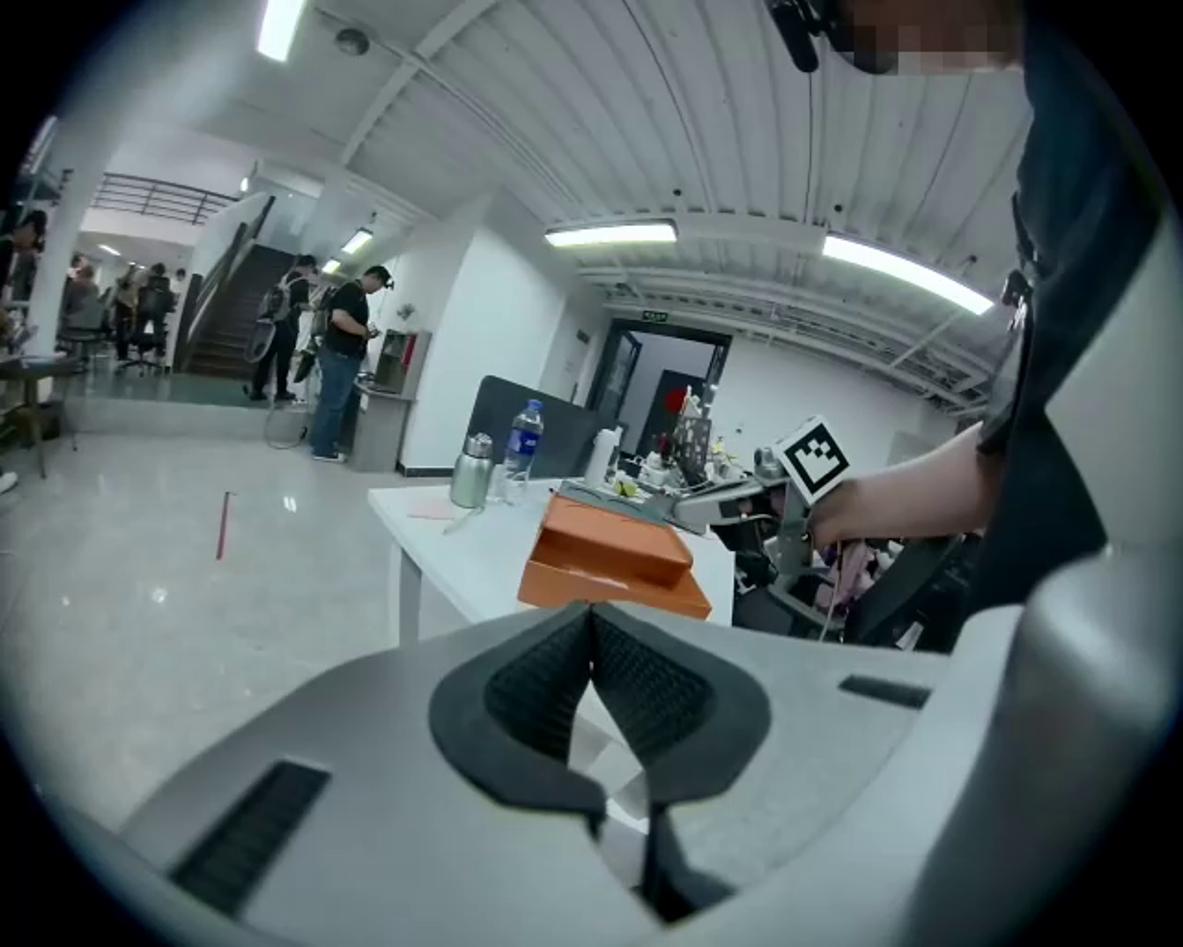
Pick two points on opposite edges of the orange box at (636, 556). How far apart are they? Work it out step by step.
Physical span ≈ 24.8 cm
Edges: (532, 549), (693, 561)
Span in the image = √((693 − 532)² + (561 − 549)²) = 161 px
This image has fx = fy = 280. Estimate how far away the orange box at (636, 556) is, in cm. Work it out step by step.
Distance from the camera = focal length × physical span ÷ span in the image = 280 × 24.8 ÷ 161 = 43.1 cm
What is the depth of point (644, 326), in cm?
376.6
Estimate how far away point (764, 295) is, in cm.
225.2
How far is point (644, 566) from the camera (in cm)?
41.1
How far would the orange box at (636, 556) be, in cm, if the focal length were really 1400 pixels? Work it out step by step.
Distance from the camera = focal length × physical span ÷ span in the image = 1400 × 24.8 ÷ 161 = 215.7 cm
